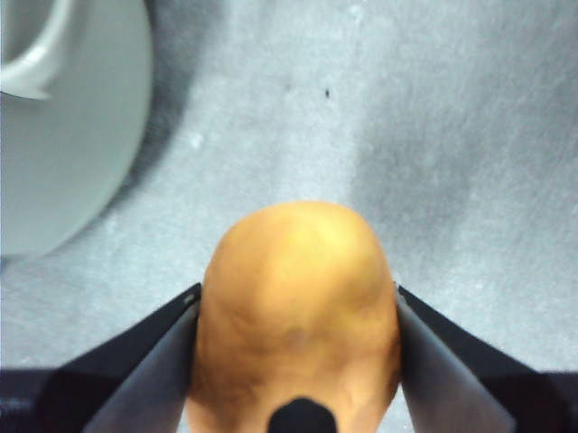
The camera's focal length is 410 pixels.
Order the spot at pixel [479, 72] and the spot at pixel [153, 247] by distance to the camera: which is closest?
=> the spot at pixel [479, 72]
Order the spot at pixel [346, 211] and the spot at pixel [129, 301] by distance to the camera: which is closest?
=> the spot at pixel [346, 211]
Order the spot at pixel [94, 271] and the spot at pixel [379, 26] by distance to the camera: which is closest?
=> the spot at pixel [379, 26]
Judge whether the spot at pixel [499, 59] lies more than 0.4 meters away from the camera.
=> no
